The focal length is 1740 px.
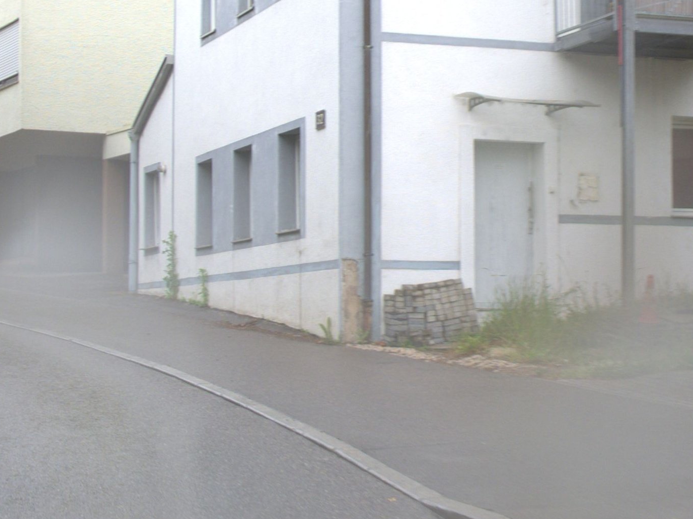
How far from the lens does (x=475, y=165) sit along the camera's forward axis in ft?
64.3

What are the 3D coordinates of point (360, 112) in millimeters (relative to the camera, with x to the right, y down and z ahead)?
(158, -1626, 19236)

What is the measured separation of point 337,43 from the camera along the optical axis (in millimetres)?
19768

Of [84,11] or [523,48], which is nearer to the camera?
[523,48]

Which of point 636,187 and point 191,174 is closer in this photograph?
point 636,187

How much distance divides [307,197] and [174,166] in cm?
603

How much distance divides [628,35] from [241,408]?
22.4 ft

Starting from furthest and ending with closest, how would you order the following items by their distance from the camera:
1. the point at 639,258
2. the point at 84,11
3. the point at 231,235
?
the point at 84,11 > the point at 231,235 > the point at 639,258

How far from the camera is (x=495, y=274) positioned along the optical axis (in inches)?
788

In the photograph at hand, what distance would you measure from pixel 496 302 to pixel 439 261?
101cm

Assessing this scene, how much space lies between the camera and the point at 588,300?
65.8ft

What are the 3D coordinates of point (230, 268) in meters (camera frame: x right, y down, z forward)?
(-1.59, 0.13, 23.82)

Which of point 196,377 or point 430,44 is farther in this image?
point 430,44

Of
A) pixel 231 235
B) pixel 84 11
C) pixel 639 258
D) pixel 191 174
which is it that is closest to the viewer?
pixel 639 258

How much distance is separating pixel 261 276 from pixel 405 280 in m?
3.56

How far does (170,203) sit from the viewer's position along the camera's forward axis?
91.5ft

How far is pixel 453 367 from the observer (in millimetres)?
17593

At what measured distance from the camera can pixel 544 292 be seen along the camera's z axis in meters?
20.1

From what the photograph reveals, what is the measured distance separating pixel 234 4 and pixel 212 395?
397 inches

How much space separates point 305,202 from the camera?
21387 millimetres

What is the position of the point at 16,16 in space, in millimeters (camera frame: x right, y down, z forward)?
(-6804, -4983, 35742)

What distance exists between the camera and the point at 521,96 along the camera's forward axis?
65.1 ft

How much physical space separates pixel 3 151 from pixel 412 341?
2000cm
